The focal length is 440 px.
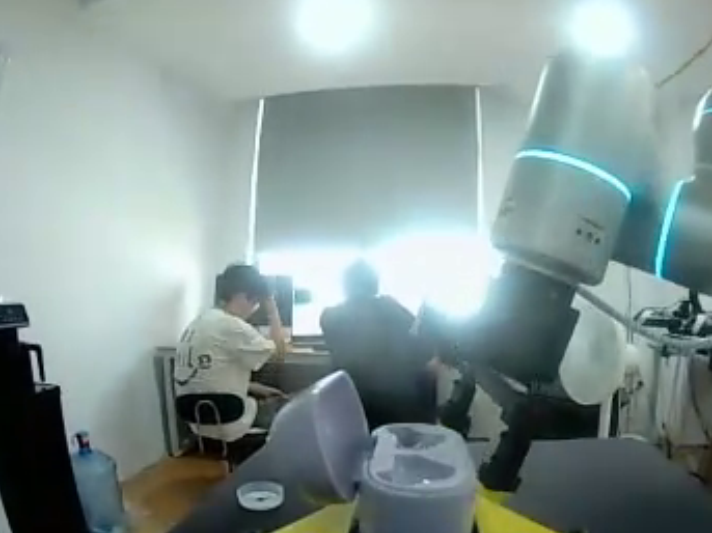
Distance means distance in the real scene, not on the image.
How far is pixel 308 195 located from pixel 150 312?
4.421 feet

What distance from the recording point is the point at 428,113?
116.49 inches

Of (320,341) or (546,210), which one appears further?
(320,341)

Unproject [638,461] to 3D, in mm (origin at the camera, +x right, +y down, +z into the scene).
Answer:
(440, 296, 529)

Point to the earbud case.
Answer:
(414, 523)

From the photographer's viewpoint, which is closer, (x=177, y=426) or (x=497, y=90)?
(x=177, y=426)

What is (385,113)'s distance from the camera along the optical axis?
302.3 centimetres

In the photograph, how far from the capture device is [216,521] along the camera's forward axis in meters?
0.428

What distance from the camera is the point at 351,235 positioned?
9.859 feet

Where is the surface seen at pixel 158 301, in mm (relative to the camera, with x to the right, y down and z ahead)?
(-1225, 179, 2511)

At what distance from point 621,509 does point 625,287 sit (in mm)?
2663

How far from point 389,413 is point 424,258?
131.3 centimetres

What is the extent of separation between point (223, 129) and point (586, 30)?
8.546ft

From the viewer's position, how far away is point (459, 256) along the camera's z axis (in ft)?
9.320

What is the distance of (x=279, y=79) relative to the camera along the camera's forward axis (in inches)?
114.14

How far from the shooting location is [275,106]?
3.222 metres

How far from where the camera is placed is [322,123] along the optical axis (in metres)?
3.118
